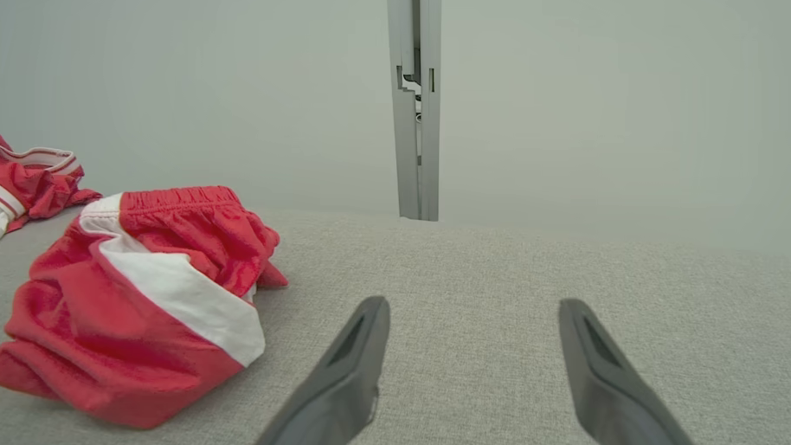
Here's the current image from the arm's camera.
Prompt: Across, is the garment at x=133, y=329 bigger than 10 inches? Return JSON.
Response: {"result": false}

